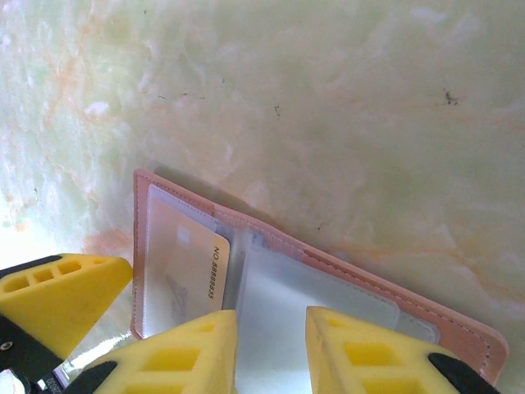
**Question:** how much to nudge the hand left or right for the card holder near (277, 275)
**Answer:** right: 3 mm

